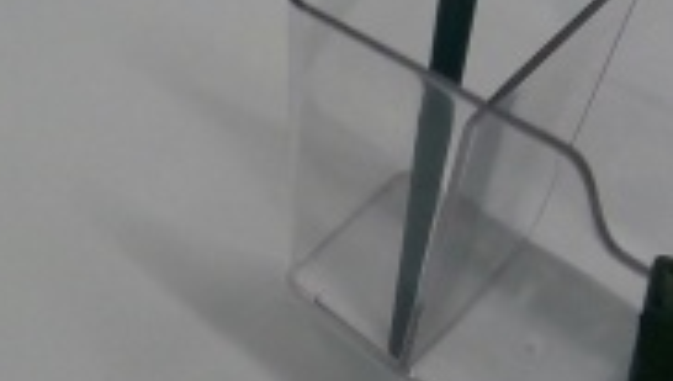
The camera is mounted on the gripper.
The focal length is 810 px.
For the log: distance between point (x=238, y=112) and point (x=416, y=35)?
1. 138 millimetres
2. 81 millimetres

2.

Please determine whether point (x=430, y=227) is closer to the camera than point (x=416, y=35).
1. Yes
2. No

1.

Depth reading at point (x=238, y=112)?
1. 127 millimetres
2. 60 millimetres
3. 271 millimetres
4. 28 millimetres

3.

how far away is point (x=464, y=257) from point (x=430, y=227)

9 millimetres

Kindly provide the distance between point (x=667, y=112) and point (x=68, y=238).
1. 389 millimetres
2. 189 millimetres

2.

I need to know which is nearer the camera, point (x=68, y=238) or point (x=667, y=112).
1. point (x=68, y=238)
2. point (x=667, y=112)

1.

